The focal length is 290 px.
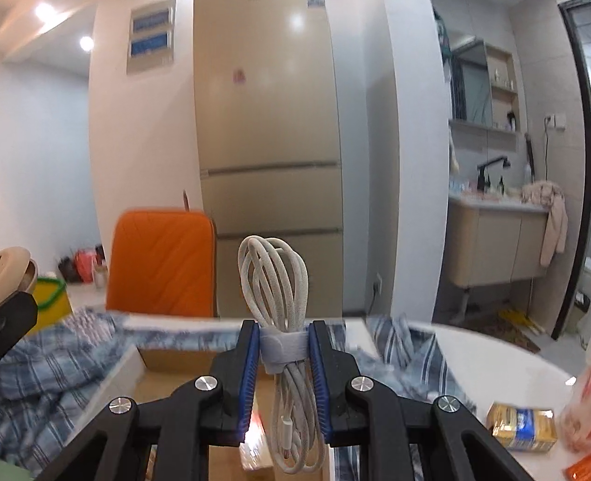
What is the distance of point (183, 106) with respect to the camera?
1384 millimetres

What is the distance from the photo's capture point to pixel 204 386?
72 millimetres

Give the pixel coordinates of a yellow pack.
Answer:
[521, 427]

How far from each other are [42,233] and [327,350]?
126.35 inches

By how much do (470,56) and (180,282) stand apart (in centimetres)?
194.9

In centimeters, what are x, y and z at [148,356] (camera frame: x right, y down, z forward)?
(-19.3, 15.1, 31.9)

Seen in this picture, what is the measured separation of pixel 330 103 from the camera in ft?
3.091

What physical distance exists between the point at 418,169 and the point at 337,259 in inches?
19.83

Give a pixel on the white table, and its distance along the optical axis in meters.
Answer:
[493, 360], 0.315 meters

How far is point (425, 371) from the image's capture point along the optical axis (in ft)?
1.004

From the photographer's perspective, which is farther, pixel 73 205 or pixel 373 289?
pixel 73 205

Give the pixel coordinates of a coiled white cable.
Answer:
(276,284)

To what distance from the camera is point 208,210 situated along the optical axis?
3.417 feet

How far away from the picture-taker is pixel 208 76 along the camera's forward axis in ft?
2.947

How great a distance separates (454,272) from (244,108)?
3.931 ft

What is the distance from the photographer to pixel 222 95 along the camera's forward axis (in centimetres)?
92.2

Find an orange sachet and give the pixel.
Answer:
[586, 471]

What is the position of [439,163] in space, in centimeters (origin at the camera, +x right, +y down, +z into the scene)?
(60.5, -32.9, 106.9)

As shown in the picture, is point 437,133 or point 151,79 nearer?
point 437,133

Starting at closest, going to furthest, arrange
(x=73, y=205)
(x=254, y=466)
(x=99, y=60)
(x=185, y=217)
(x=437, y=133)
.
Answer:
1. (x=254, y=466)
2. (x=185, y=217)
3. (x=437, y=133)
4. (x=99, y=60)
5. (x=73, y=205)

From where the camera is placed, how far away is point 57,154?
7.038ft
